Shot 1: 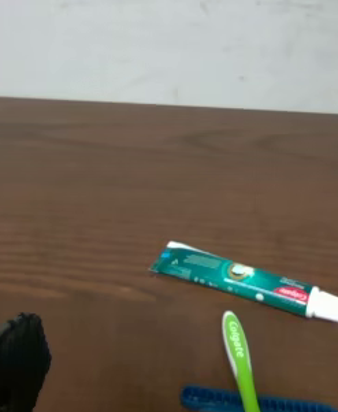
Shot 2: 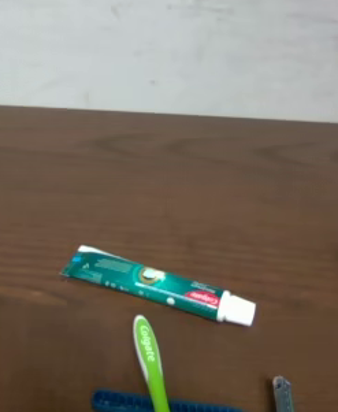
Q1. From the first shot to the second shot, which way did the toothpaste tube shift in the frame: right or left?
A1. left

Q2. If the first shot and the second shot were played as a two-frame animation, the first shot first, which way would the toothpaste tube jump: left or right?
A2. left

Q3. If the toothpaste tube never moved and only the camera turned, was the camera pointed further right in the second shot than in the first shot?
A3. yes

